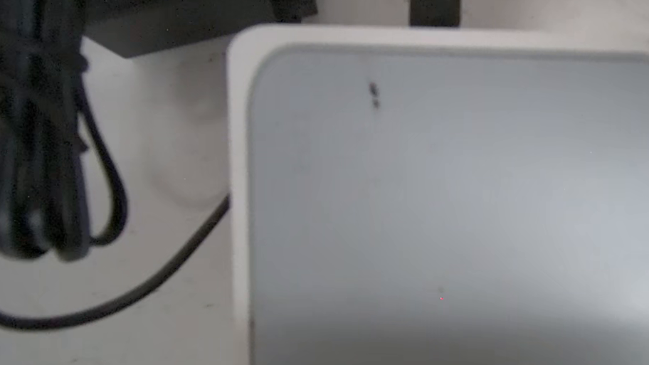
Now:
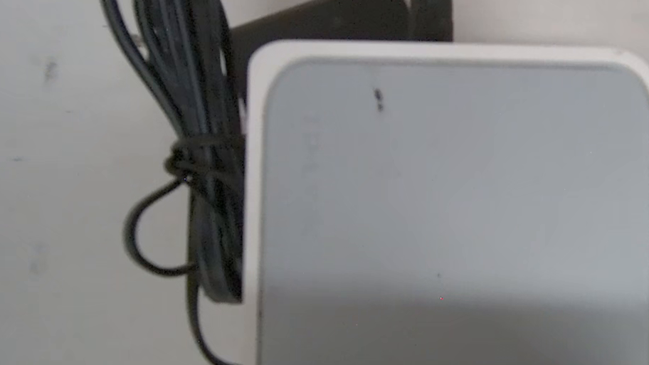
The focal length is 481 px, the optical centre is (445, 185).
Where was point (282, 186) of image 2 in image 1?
moved
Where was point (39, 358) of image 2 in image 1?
out of view
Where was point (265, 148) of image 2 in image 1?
moved
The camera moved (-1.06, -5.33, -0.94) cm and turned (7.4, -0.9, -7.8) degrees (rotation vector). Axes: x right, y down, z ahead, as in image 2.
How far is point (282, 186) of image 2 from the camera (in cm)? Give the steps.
Match in image 1: it moved, so can't triangulate
Depth by eye ≈ 7.8 cm
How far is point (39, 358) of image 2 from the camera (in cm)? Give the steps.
Match in image 1: out of view, so can't triangulate
Depth by eye ≈ 12.7 cm
